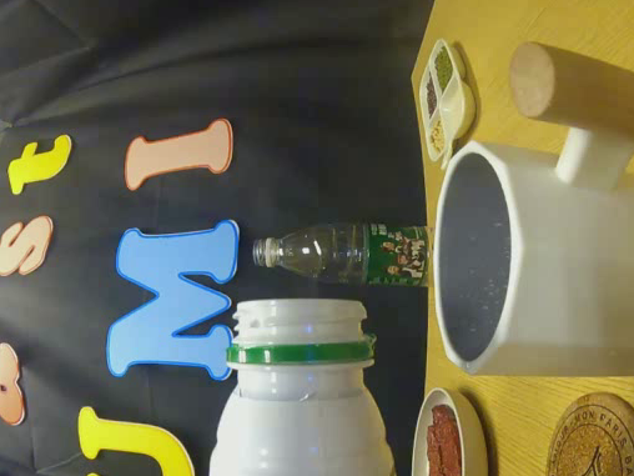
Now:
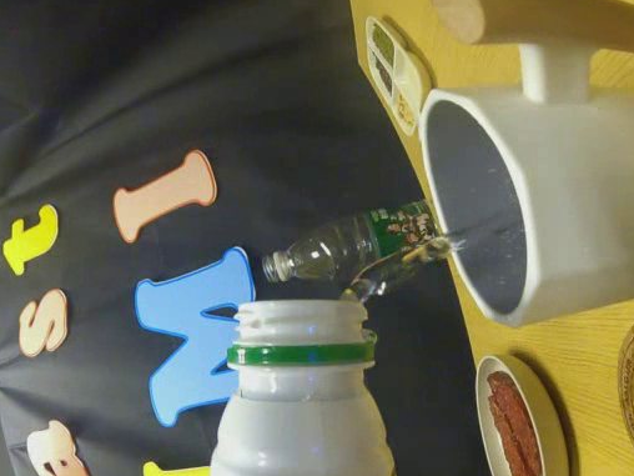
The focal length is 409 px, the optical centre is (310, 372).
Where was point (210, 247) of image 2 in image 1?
[206, 214]
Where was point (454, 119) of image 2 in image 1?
[480, 174]
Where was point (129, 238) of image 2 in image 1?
[132, 185]
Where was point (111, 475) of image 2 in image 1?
[46, 411]
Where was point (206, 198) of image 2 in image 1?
[218, 166]
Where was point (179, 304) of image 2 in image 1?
[160, 260]
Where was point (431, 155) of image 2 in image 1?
[446, 196]
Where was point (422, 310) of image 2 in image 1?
[389, 324]
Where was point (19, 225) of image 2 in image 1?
[31, 148]
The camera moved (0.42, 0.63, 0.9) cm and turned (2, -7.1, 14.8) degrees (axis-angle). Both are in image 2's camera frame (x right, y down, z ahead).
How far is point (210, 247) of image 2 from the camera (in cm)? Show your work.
In image 1: (206, 214)
Lens distortion: too large to triangulate
Depth by eye ≈ 80.7 cm
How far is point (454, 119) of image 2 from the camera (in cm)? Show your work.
In image 1: (480, 174)
Lens distortion: too large to triangulate
Depth by eye ≈ 7.6 cm
